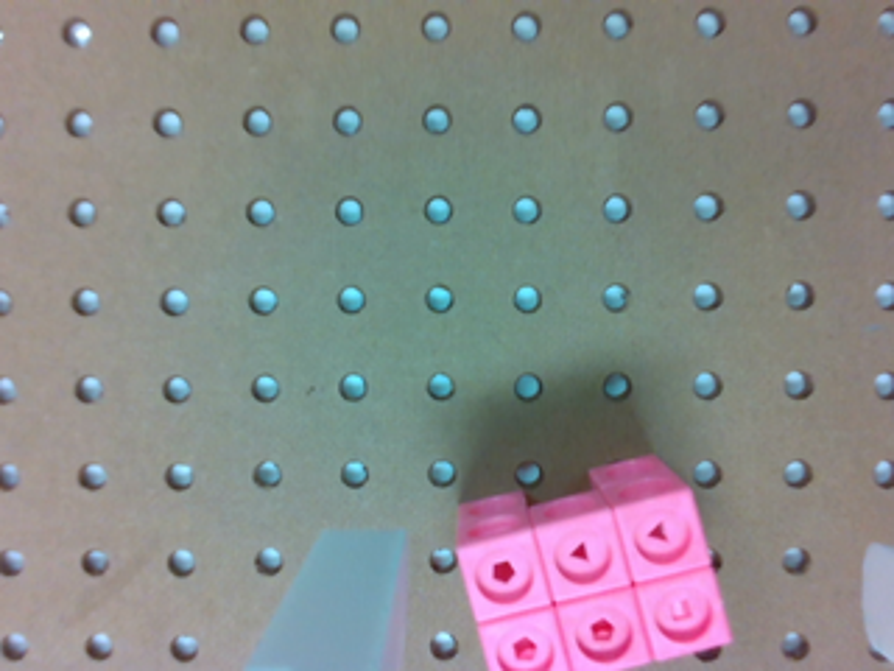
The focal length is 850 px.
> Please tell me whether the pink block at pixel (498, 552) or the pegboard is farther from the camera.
pegboard
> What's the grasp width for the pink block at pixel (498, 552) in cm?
1.8
